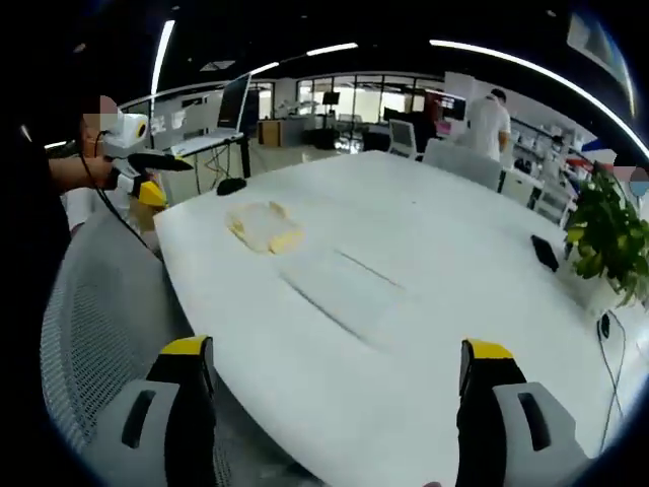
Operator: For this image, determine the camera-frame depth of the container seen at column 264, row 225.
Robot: approximately 16.9 inches
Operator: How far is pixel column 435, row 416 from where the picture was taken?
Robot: approximately 6.1 inches
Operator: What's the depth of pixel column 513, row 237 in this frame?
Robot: approximately 18.2 inches
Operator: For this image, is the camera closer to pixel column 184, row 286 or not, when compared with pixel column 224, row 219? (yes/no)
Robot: yes
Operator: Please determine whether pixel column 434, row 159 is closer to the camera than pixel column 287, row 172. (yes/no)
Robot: no
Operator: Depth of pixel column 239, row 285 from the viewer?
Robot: approximately 11.7 inches
